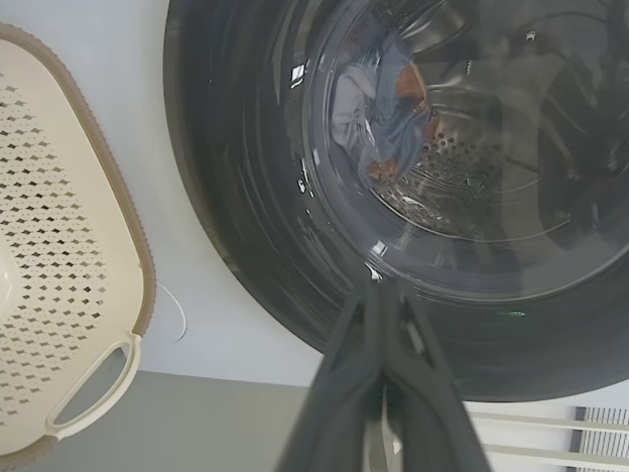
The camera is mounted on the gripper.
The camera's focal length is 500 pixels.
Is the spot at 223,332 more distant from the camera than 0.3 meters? Yes.
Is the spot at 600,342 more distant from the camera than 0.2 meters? Yes.
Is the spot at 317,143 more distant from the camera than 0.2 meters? Yes.
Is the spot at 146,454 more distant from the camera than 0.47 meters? Yes.
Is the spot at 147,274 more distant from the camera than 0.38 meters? Yes.
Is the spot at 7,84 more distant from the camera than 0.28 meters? Yes.
